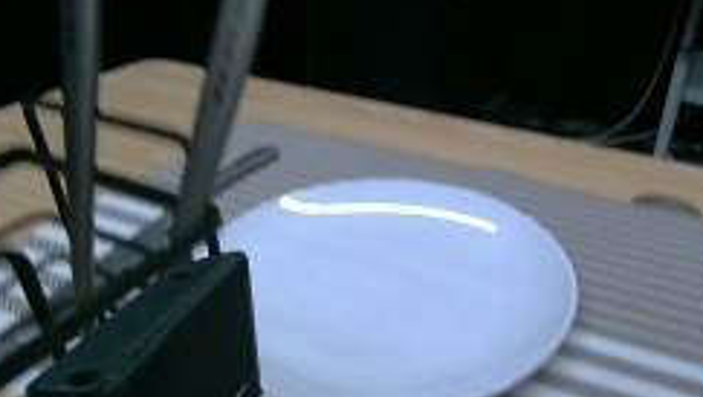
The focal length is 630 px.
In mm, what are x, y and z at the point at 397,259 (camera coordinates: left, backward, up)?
(-28, -365, -35)

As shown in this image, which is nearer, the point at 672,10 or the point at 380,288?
the point at 380,288

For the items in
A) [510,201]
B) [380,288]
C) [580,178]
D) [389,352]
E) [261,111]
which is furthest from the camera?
[261,111]

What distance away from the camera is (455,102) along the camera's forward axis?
1882mm

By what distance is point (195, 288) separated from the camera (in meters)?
0.080

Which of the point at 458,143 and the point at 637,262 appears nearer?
the point at 637,262

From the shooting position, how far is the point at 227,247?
1.205 feet

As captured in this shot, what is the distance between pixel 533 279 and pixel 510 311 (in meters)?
0.028

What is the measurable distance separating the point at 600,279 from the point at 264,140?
0.971 ft

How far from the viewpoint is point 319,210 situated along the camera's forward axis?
40.5 cm

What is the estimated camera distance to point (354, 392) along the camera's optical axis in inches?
10.73

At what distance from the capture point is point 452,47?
1743 millimetres

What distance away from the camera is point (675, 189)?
43.0cm

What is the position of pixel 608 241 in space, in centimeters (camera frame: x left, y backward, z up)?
(-16.2, -37.6, -2.7)

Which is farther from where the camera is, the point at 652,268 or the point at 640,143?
the point at 640,143

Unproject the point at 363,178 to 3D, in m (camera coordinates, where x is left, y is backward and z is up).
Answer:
(-0.010, -0.467, 0.014)

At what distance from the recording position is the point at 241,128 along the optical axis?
551 mm

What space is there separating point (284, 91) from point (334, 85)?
3.409ft

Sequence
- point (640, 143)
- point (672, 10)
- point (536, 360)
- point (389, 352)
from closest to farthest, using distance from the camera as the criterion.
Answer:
1. point (536, 360)
2. point (389, 352)
3. point (672, 10)
4. point (640, 143)

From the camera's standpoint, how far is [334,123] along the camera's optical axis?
55.9cm

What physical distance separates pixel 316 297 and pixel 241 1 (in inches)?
7.65

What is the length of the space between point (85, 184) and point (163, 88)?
48.3 centimetres

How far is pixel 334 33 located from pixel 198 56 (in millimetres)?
325
